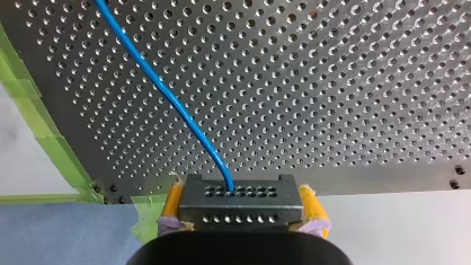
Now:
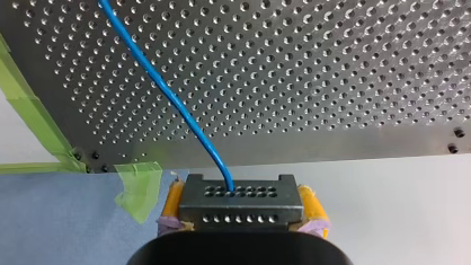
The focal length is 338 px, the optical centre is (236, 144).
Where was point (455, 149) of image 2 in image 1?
[457, 185]
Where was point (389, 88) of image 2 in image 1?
[391, 130]
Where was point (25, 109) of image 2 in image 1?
[51, 147]
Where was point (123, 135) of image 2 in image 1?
[140, 170]
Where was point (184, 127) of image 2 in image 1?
[197, 164]
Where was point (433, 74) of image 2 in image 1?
[432, 118]
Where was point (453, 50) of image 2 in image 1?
[450, 96]
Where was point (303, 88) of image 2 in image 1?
[310, 129]
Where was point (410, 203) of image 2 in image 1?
[418, 232]
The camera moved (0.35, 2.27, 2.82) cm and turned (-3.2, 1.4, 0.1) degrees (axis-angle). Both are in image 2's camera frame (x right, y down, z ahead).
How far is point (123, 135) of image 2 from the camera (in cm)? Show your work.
Same point in image 1: (140, 170)
Lens distortion: small
With the camera's turn undone = (140, 170) rotated by (3.2, -1.4, -0.1) degrees = (131, 151)
Parallax in y = 151 − 135 = 16 px
Pixels from centre = 151 − 144 = 7 px
Depth = (focal length × move down − pixels from centre × move ahead) / parallax = (338 × 2.27 − 7 × 2.82) / 16 = (767.26 − 19.74) / 16 = 747.52 / 16 = 46.7 cm
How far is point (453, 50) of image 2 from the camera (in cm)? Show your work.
Same point in image 1: (450, 96)
Lens distortion: small
With the camera's turn undone = (450, 96) rotated by (3.2, -1.4, -0.1) degrees = (440, 77)
Parallax in y = 77 − 50 = 27 px
Pixels from centre = 77 − 144 = -67 px
Depth = (focal length × move down − pixels from centre × move ahead) / parallax = (338 × 2.27 − (-67) × 2.82) / 27 = (767.26 − (-188.94)) / 27 = 956.2 / 27 = 35.4 cm
